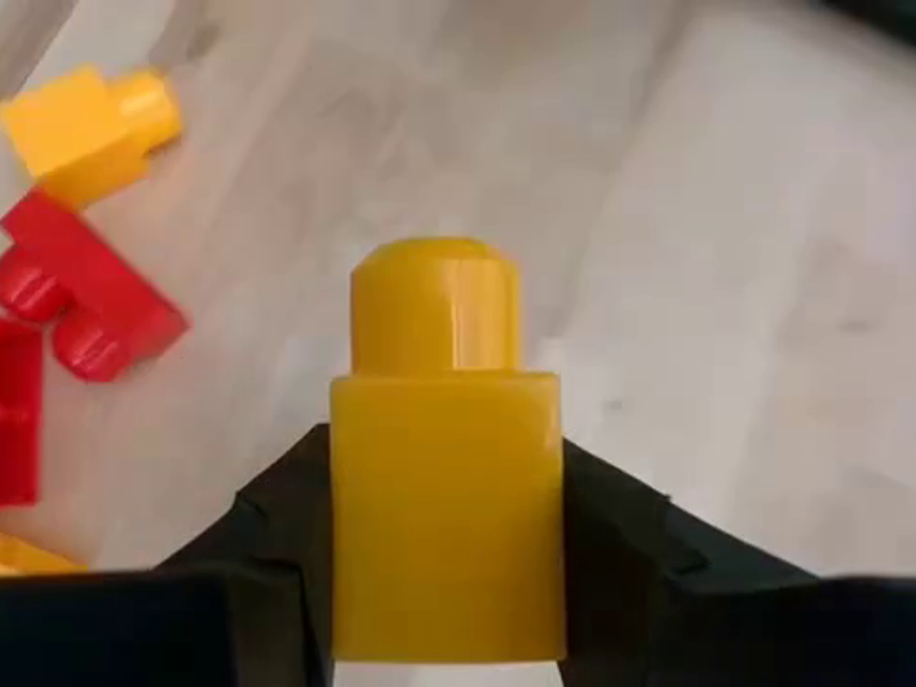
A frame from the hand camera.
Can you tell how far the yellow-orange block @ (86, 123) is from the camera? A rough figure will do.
22 cm.
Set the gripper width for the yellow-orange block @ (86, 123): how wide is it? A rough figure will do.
6 cm.
